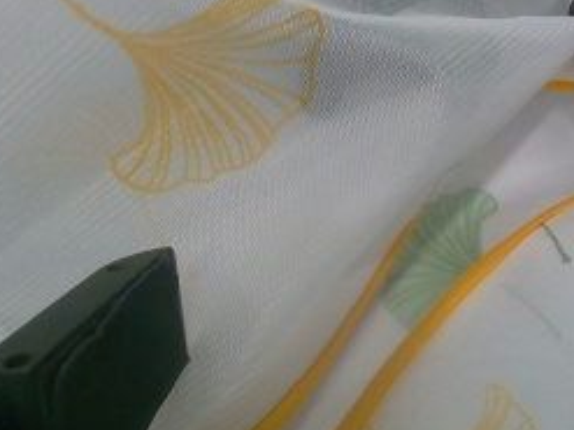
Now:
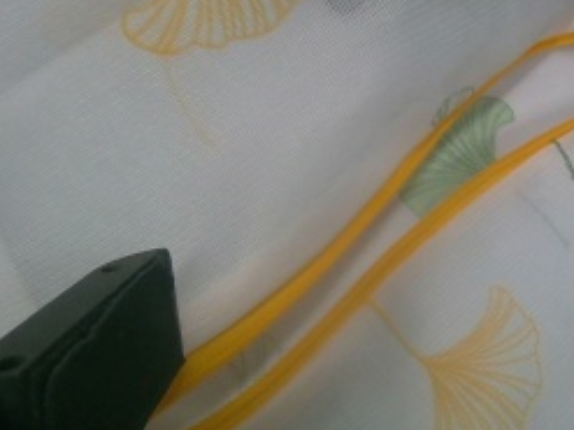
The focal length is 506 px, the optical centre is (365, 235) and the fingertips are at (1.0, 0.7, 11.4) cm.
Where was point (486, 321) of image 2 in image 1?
[484, 423]
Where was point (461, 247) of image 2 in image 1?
[453, 350]
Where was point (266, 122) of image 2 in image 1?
[254, 251]
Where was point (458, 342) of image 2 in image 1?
out of view
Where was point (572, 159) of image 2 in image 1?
[562, 241]
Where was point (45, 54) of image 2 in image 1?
[35, 207]
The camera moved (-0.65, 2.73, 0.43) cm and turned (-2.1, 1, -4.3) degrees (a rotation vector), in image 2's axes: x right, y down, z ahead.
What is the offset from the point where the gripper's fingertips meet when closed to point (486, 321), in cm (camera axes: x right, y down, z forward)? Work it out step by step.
Same point in image 1: (484, 423)
Lens distortion: small
Without the rotation = (484, 423) rotated by (2.1, -1, 4.3) degrees = (460, 409)
Shift in y = 409 - 321 = 88 px
Pixels from centre = 409 - 235 = 174 px
Depth = (focal length × move down - pixels from centre × move ahead) / shift = (506 × 2.73 - 174 × 0.43) / 88 = (1381.38 - 74.82) / 88 = 1306.56 / 88 = 14.8 cm
Right of the camera = (x - centre x) × depth / focal length = (486 - 365) × 14.8 / 506 = 3.5 cm
Down from the camera = (y - centre y) × depth / focal length = (321 - 235) × 14.8 / 506 = 2.5 cm
Offset = (right, down, depth) - fingertips = (3.5, 2.5, 14.8) - (1.0, 0.7, 11.4) = (2.5, 1.8, 3.4) cm
Between the fingers? no
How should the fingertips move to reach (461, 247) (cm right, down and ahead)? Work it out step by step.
Same point in image 1: (453, 350)
Lens distortion: small
Without the rotation = (453, 350) rotated by (2.1, -1, 4.3) degrees = (435, 336)
Shift in y = 336 - 247 = 89 px
Pixels from centre = 336 - 235 = 101 px
Depth = (focal length × move down - pixels from centre × move ahead) / shift = (506 × 2.73 - 101 × 0.43) / 89 = (1381.38 - 43.43) / 89 = 1337.95 / 89 = 15.0 cm
Right of the camera = (x - centre x) × depth / focal length = (461 - 365) × 15.0 / 506 = 2.8 cm
Down from the camera = (y - centre y) × depth / focal length = (247 - 235) × 15.0 / 506 = 0.4 cm
Offset = (right, down, depth) - fingertips = (2.8, 0.4, 15.0) - (1.0, 0.7, 11.4) = (1.8, -0.3, 3.6) cm
Between the fingers? no
